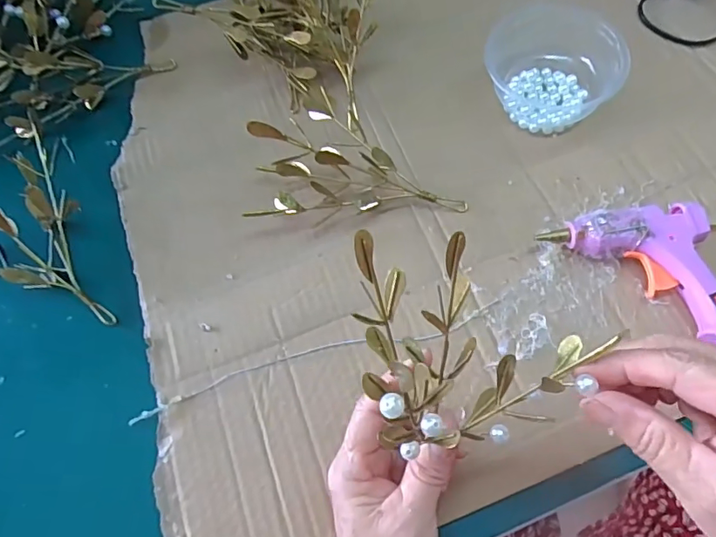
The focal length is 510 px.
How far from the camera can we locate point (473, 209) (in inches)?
15.63

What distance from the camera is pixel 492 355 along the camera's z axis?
346 millimetres

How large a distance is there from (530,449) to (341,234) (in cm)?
20.4

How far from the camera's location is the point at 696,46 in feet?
1.462

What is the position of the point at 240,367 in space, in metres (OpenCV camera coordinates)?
(-0.081, 0.069, 0.362)

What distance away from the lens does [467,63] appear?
47.0 cm

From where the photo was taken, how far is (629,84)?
1.429ft

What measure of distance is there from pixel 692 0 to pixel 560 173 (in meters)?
0.246

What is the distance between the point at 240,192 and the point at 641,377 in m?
0.322

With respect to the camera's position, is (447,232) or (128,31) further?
(128,31)

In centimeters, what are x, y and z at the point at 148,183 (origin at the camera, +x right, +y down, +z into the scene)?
(-17.0, -7.0, 43.6)

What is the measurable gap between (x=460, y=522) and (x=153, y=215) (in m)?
0.320

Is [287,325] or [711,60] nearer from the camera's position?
[287,325]

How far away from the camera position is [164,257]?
402 mm

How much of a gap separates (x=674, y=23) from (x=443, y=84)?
0.235 metres

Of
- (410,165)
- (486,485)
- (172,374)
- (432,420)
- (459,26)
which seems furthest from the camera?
(459,26)

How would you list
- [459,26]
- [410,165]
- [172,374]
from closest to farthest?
[172,374] → [410,165] → [459,26]

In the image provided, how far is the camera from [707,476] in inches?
7.24

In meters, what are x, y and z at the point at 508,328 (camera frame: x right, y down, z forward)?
(0.106, 0.042, 0.351)

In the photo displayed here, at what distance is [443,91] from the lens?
18.09 inches

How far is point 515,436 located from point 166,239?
0.296 metres

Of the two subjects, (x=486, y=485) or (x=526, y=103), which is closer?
(x=486, y=485)

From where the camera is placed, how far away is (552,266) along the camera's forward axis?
0.366 m
